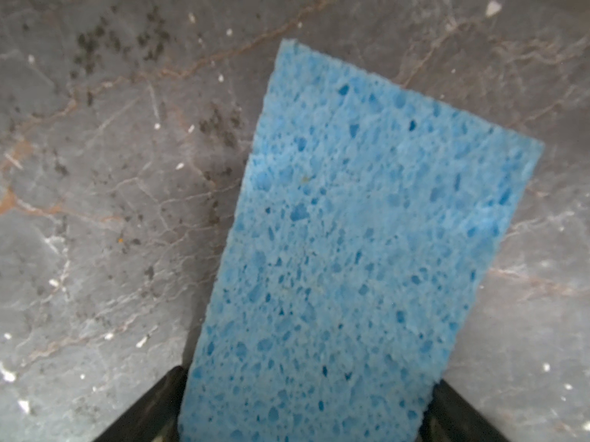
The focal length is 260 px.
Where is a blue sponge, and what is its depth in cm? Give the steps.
Location: (280, 372)
Endpoints: (228, 238), (456, 332)
Size in pixels = √((456 − 228)² + (332 − 238)²) = 247 px
Physical size ≈ 7.3 cm
Distance = focal length × physical size ÷ size in pixels = 260 × 7.3 ÷ 247 = 7.7 cm
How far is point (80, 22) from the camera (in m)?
0.08
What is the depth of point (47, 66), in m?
0.08
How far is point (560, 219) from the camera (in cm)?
8.8
